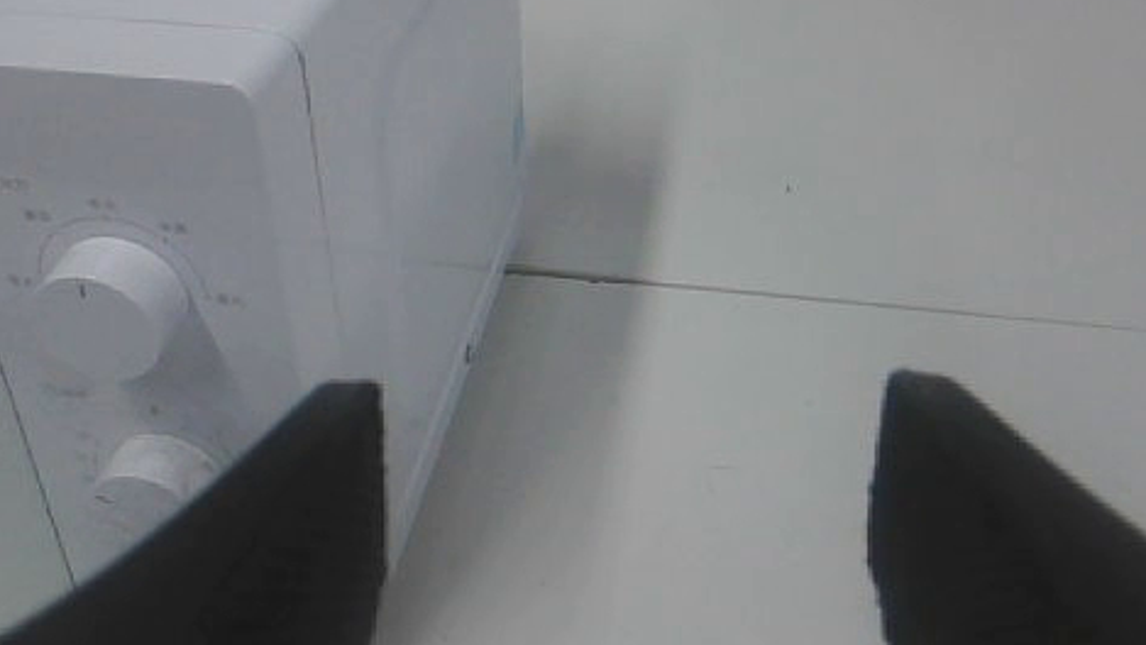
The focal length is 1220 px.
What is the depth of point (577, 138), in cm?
74.2
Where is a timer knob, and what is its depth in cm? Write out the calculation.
Location: (111, 311)
Edge pixels: (74, 366), (142, 247)
Apparent size = √((142 − 74)² + (366 − 247)²) = 137 px
Actual size ≈ 3.8 cm
Distance = focal length × actual size ÷ apparent size = 1220 × 3.8 ÷ 137 = 33.8 cm
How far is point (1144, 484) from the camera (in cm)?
52.1
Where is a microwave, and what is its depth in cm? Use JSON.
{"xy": [186, 128], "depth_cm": 30.4}
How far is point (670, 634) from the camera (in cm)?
45.5
